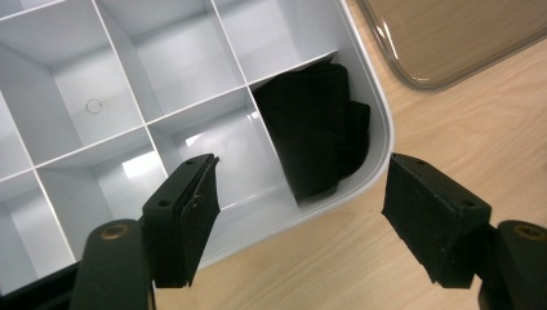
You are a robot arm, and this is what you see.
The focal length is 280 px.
Question: Rotate the picture 90 degrees clockwise: which edge, bottom or top, is the white divided tray at (132, 74) now closer to?
Answer: top

Question: If the camera were level and pointing due south, would the white divided tray at (132, 74) be toward the west or east?
Answer: east

